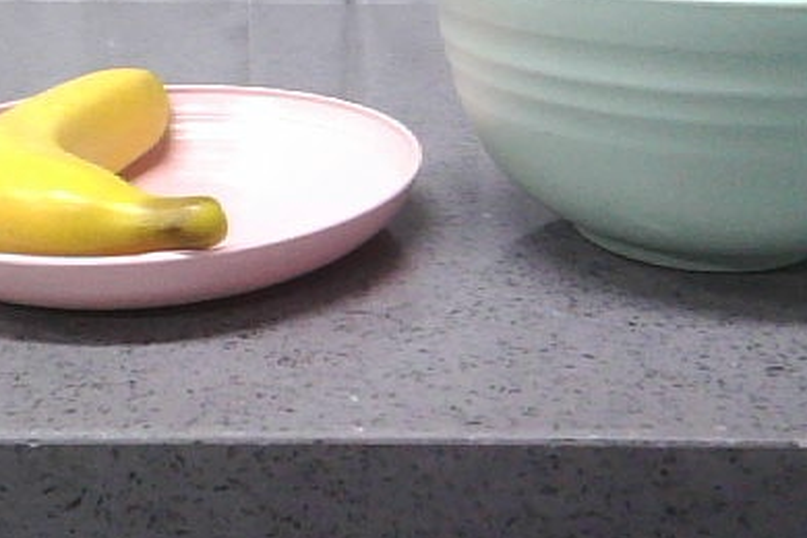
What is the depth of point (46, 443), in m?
0.253
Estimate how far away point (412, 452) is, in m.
0.253
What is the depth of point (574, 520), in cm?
26.0
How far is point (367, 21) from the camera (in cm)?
85.0
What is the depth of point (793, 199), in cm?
28.4
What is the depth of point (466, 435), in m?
0.253
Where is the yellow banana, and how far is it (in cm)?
(46, 176), 28.5 cm
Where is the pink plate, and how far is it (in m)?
(303, 172), 0.429 m
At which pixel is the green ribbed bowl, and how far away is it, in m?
(685, 98), 0.270 m
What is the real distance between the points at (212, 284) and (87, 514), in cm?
7.2
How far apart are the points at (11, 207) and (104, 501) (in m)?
0.086
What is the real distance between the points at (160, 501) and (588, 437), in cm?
10.9
